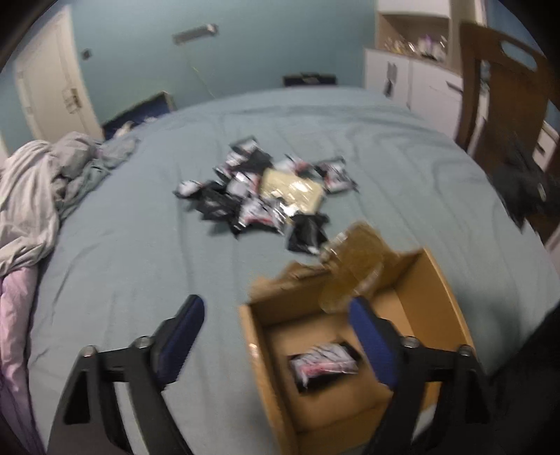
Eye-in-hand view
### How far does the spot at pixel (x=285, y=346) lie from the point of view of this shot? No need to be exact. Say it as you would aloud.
One hundred ninety-seven millimetres.

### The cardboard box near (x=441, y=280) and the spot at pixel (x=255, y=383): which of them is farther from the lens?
The spot at pixel (x=255, y=383).

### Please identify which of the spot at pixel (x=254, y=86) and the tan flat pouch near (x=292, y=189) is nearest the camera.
The tan flat pouch near (x=292, y=189).

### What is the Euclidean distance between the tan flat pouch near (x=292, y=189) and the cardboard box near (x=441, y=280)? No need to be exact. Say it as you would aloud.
Two hundred twenty-eight millimetres.

